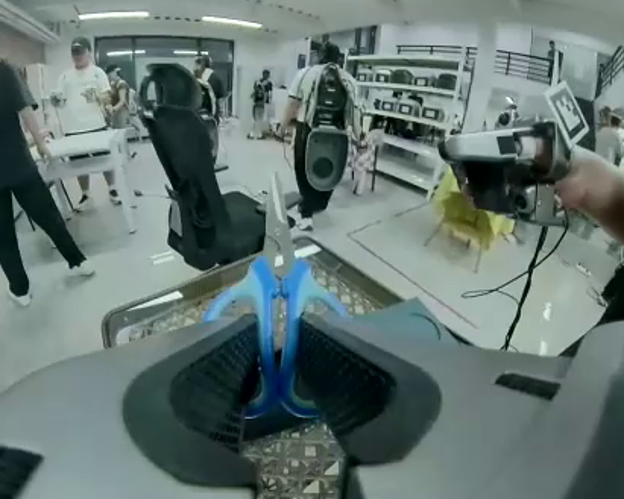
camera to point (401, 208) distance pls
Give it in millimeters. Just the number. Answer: 2639
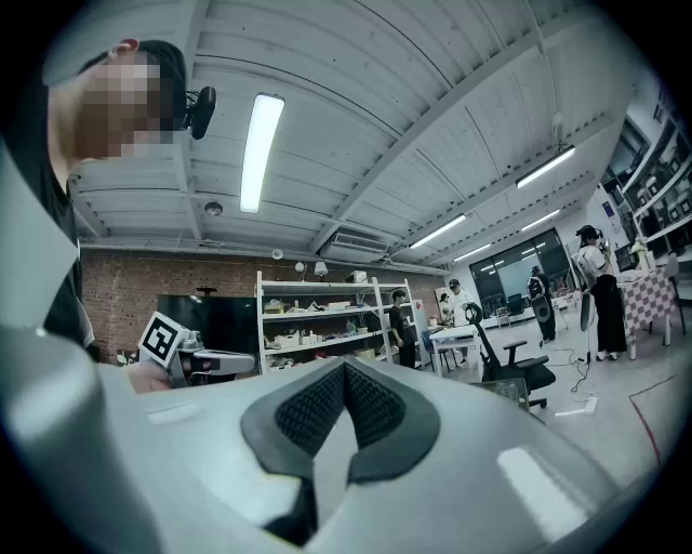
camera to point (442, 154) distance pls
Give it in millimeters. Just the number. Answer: 1565
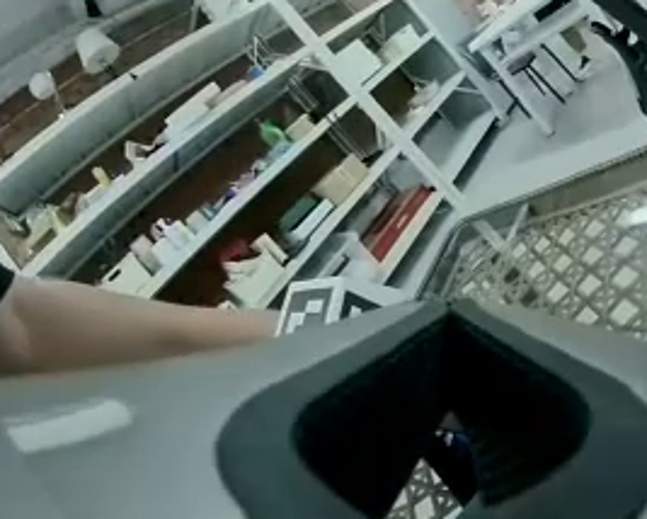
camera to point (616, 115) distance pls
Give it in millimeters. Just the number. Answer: 1376
